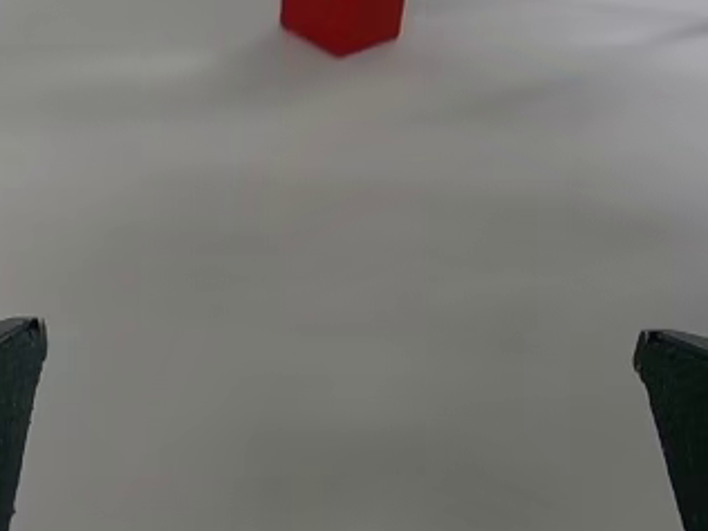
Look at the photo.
the point at (364, 19) depth (from camera): 30.1 cm.
depth of the point at (697, 433): 9.1 cm.
straight-line distance the point at (364, 19) to the point at (386, 52): 1.3 cm.
lens-to-point at (662, 25) distance: 34.2 cm.
the point at (386, 52) distance from lens: 30.3 cm.
